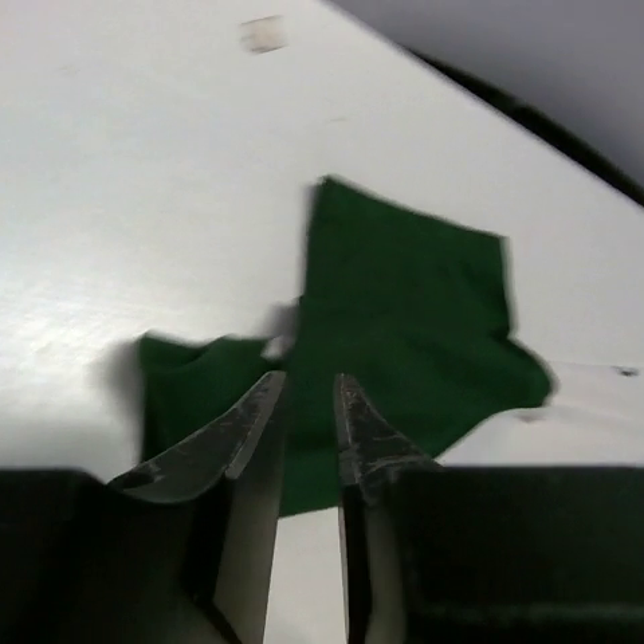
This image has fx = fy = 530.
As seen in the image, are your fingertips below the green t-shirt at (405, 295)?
Yes.
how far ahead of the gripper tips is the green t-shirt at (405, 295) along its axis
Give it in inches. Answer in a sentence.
Looking down the gripper's axis, the fingertips are behind the green t-shirt at (405, 295) by 6.3 inches.
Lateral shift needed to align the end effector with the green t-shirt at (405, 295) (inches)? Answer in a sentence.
The lateral shift required before the jaws line up with the green t-shirt at (405, 295) is 2.2 inches right.
